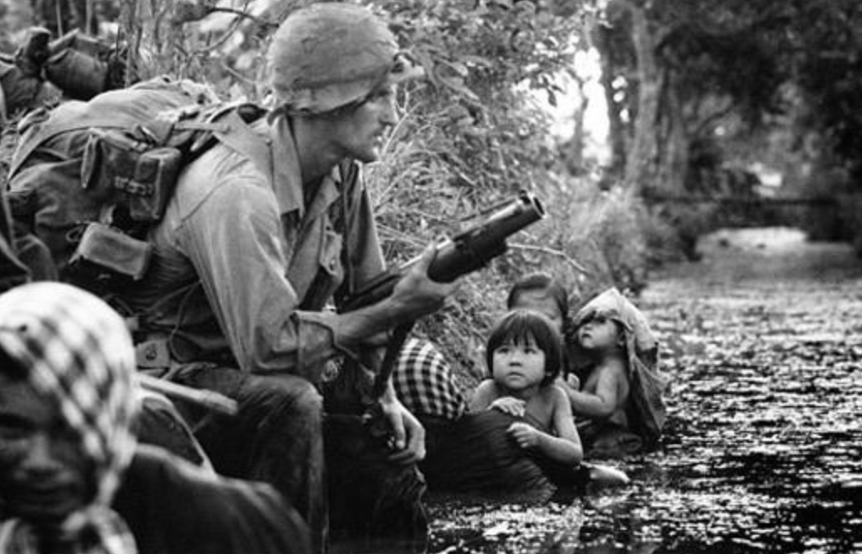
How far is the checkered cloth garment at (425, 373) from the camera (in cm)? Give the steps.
Edge pixels: (410, 336), (452, 420)
Physical span: about 32.6 cm
Span in the image = sqrt((452 - 410)^2 + (420 - 336)^2) = 94 px
Focal length: about 2010 px
Depth = focal length * physical span / span in the image = 2010 * 32.6 / 94 = 697.1 cm
